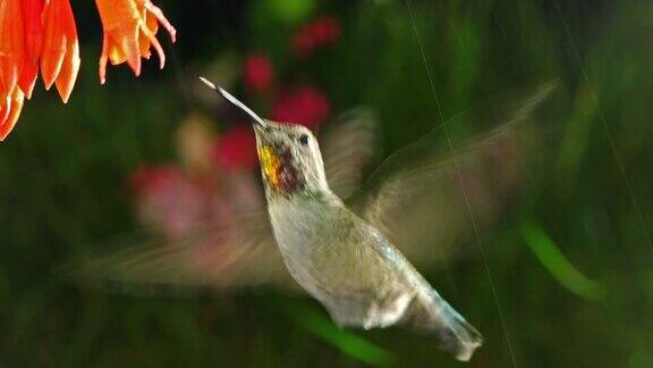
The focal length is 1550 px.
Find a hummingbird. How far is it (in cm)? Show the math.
Location: (340, 228)
Opposite edges: (92, 266), (551, 89)
Span in pixels = √((551 - 92)² + (266 - 89)²) = 492 px
Physical span ≈ 12.0 cm
Distance from the camera = focal length · physical span / span in pixels = 1550 · 12.0 / 492 = 37.8 cm
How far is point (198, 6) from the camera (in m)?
0.38
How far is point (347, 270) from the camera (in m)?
0.38
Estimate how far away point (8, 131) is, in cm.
38.0
